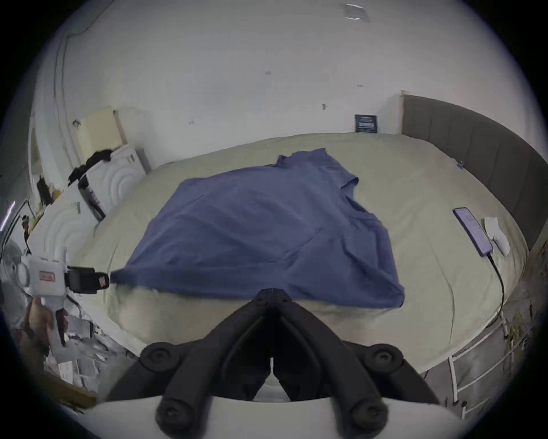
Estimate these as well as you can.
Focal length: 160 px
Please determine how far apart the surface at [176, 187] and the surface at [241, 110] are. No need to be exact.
I get 28 in.

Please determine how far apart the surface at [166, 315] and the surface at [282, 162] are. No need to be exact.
I get 21 in.

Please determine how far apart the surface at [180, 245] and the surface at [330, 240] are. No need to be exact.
I get 13 in.

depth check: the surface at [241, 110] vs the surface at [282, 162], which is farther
The surface at [241, 110] is the more distant one.

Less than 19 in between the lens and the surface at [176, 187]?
No

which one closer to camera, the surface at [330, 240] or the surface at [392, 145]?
The surface at [330, 240] is nearer.

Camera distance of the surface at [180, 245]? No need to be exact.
The depth is 13 in.

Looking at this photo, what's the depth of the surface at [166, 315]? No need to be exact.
The surface at [166, 315] sits about 9 in away.

